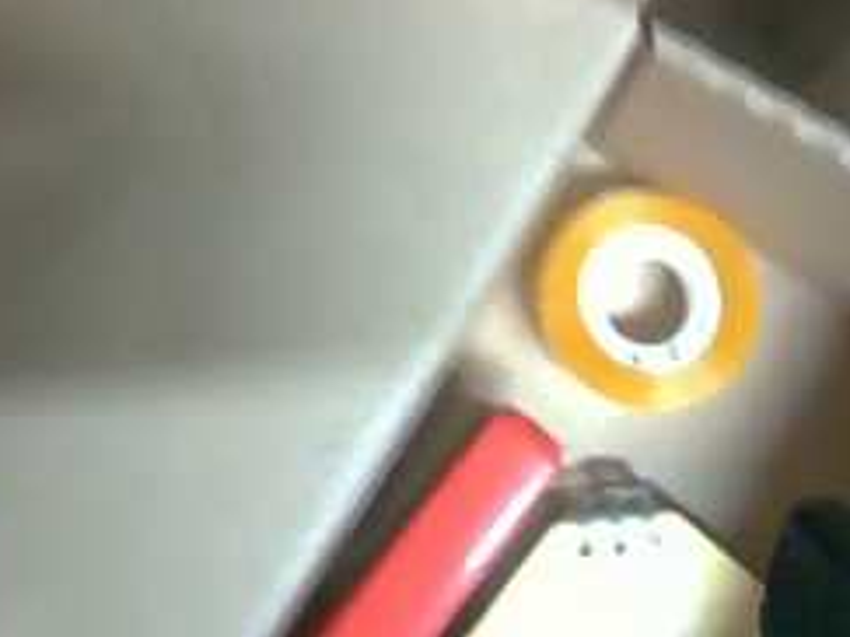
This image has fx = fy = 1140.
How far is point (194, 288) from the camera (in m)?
0.216
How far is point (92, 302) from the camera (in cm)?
21.5
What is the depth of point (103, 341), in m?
0.213
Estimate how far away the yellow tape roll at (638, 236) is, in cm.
30.0
